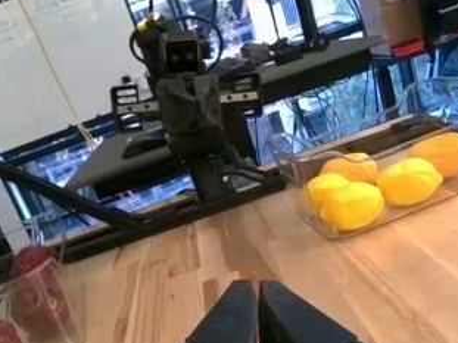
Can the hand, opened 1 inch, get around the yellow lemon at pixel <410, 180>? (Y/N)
N.
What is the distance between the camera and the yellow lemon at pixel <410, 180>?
21 inches.
